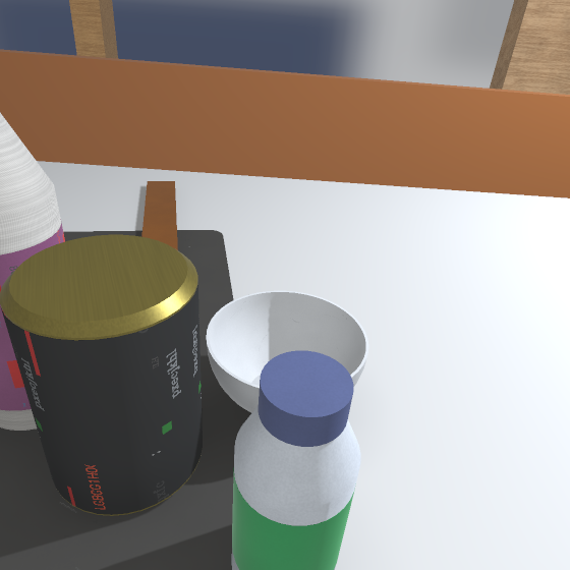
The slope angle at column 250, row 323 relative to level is 69°.
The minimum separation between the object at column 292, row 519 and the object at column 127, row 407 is 4 cm.
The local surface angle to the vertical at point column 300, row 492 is 24°.
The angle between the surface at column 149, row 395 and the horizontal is 90°.
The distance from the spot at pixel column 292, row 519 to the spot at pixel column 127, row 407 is 7 cm.
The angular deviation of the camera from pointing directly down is 58°.
